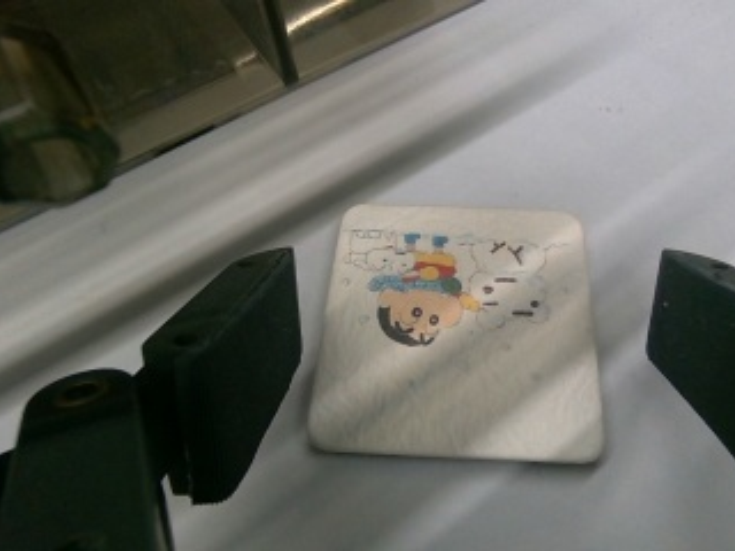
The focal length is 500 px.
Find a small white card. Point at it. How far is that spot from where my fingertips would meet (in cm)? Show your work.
Where the fingertips would meet: pixel (488, 284), depth: about 11.2 cm
Small white card: pixel (458, 373), depth: about 10.3 cm
Forward = object depth - fingertip depth = 10.3 - 11.2 = -0.9 cm
Right of the fingertips: about -0.7 cm
Down from the fingertips: about 1.8 cm
Total distance = sqrt(forward^2 + right^2 + down^2) = sqrt((-0.9)^2 + (-0.7)^2 + 1.8^2) = 2.1 cm
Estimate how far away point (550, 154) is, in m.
0.134
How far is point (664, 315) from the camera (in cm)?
9.0
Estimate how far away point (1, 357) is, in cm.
10.7
